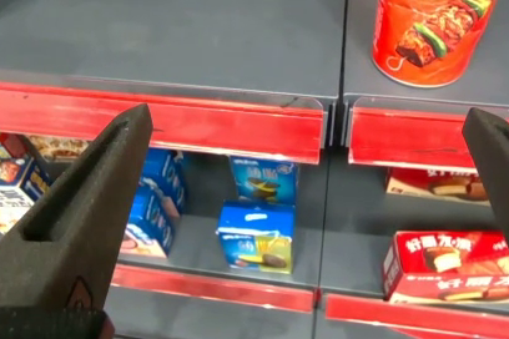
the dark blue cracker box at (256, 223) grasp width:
9.2 centimeters
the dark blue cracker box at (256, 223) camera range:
49.8 centimeters
